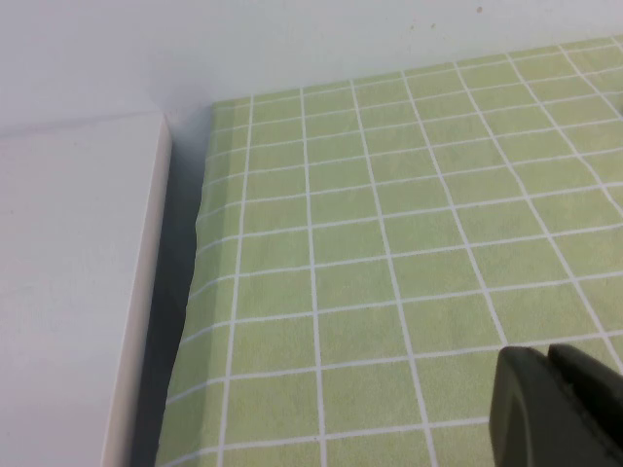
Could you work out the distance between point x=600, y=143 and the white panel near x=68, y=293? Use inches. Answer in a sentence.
Going straight from point x=600, y=143 to the white panel near x=68, y=293 covers 15.2 in.
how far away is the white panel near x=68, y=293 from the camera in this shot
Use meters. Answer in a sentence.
The distance between the lens and the white panel near x=68, y=293 is 0.391 m.
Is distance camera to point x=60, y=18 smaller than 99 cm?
Yes.
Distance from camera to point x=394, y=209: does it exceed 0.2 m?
Yes.
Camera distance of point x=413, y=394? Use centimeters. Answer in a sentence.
Seen from the camera, point x=413, y=394 lies at a depth of 28.9 cm.
